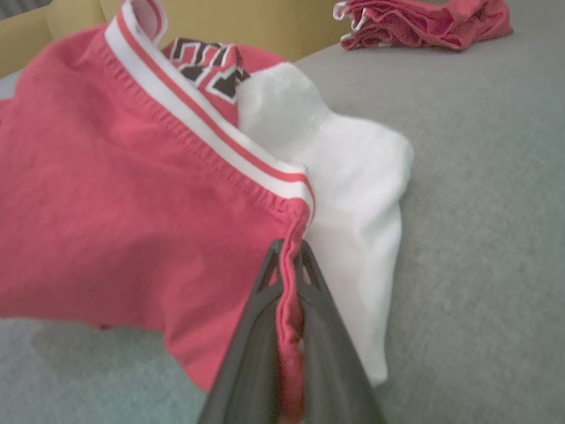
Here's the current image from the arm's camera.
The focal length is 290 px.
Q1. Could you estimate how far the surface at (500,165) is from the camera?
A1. 15 centimeters

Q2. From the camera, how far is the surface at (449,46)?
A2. 28 centimeters

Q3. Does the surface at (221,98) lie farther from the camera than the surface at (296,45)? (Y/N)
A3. N

